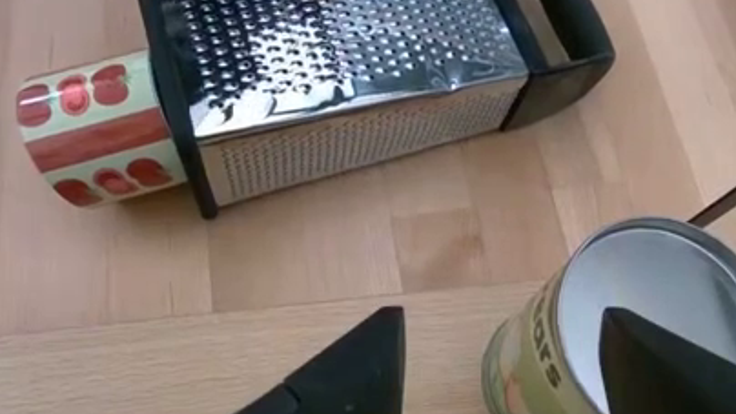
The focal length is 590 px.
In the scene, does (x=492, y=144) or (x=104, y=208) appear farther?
(x=492, y=144)

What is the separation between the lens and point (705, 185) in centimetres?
33.8

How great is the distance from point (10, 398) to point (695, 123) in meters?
0.38

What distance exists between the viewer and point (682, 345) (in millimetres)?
81

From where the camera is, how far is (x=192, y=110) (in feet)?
0.84

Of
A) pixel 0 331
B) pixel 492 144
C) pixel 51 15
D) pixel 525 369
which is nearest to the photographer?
pixel 525 369

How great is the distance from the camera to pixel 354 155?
1.023 ft

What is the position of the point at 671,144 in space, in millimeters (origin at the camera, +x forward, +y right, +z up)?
(349, 189, 39)

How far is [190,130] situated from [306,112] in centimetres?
4.8

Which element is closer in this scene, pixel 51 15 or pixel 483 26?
pixel 483 26

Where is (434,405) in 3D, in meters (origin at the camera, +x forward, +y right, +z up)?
(0.238, 0.028, -0.082)

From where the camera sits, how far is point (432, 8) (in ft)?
1.00

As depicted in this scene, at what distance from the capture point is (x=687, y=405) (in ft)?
0.22

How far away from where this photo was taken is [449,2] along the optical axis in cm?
31.0

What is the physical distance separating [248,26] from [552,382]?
0.674 feet

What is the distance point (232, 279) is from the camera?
30.5 cm

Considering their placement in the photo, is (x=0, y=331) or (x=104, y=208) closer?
(x=0, y=331)

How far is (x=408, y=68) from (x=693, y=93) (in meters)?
0.21

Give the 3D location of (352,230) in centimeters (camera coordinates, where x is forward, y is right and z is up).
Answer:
(31.9, -0.7, -1.3)

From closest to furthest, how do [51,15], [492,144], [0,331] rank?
[0,331]
[492,144]
[51,15]

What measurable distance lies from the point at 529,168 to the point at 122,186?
0.21 metres

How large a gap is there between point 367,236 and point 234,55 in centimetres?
10.9

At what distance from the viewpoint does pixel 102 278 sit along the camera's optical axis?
303 mm
